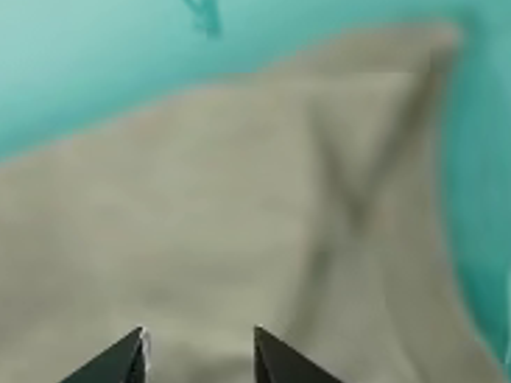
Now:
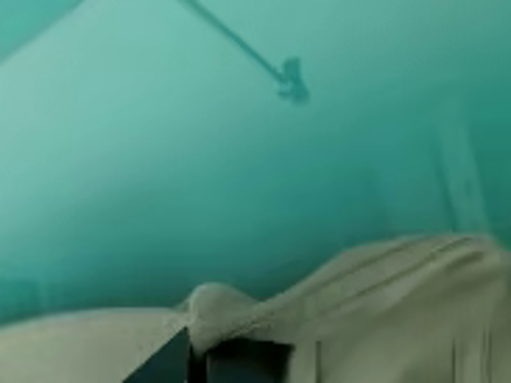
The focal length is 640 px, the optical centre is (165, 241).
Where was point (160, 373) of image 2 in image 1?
on the gripper
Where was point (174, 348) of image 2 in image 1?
on the gripper
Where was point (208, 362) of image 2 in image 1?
on the gripper
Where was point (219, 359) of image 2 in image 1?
on the gripper
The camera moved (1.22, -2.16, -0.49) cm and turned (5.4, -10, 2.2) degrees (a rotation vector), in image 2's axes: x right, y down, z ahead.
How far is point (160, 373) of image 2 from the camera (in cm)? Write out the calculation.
In image 1: it moves with the camera, so can't triangulate
Depth: about 13.4 cm
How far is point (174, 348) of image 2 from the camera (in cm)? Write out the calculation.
In image 1: it moves with the camera, so can't triangulate
Depth: about 15.0 cm
